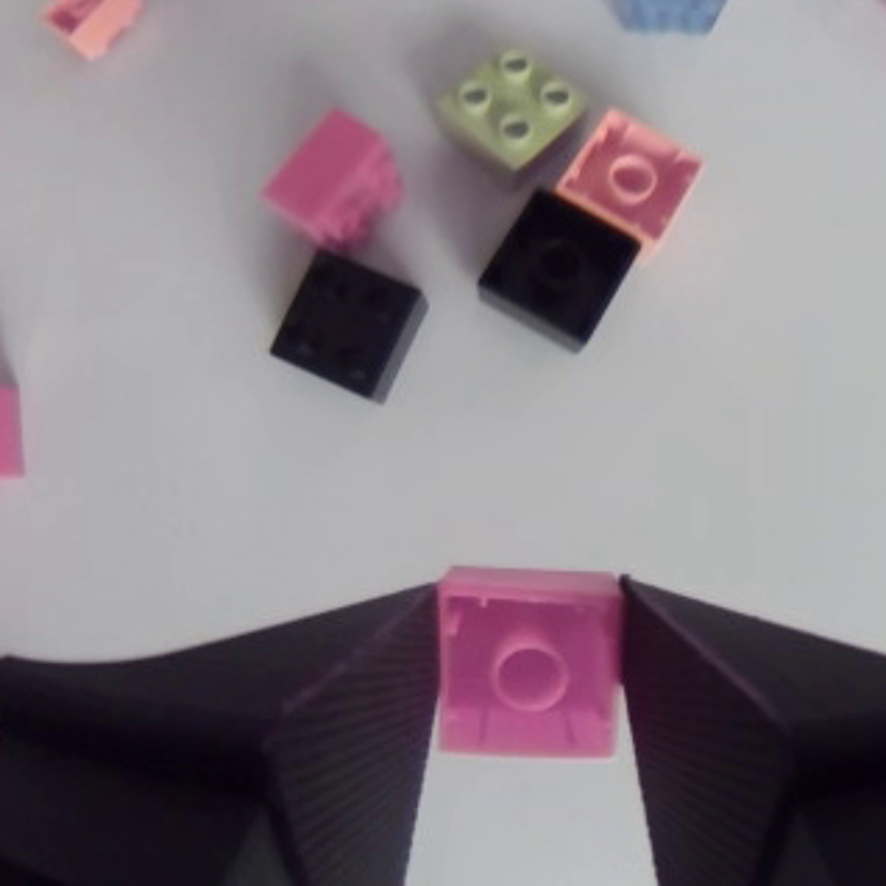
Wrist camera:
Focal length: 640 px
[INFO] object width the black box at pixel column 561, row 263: 1.2 in
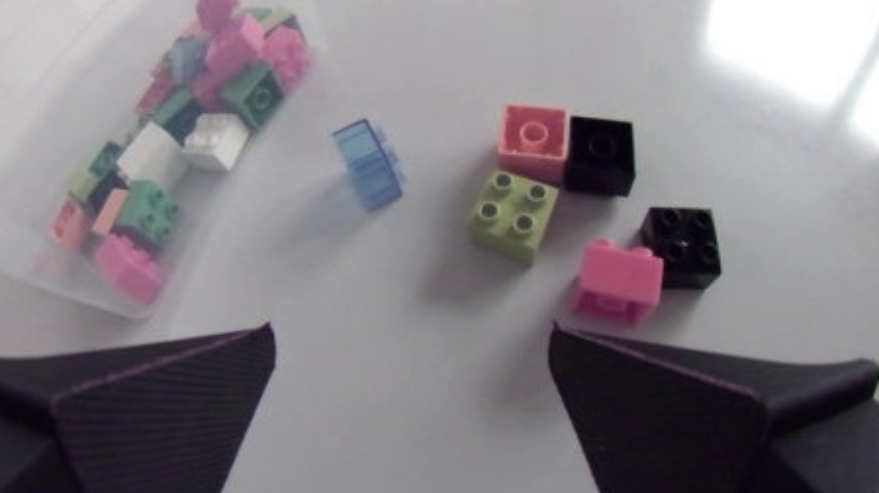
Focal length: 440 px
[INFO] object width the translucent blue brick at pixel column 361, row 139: 0.9 in
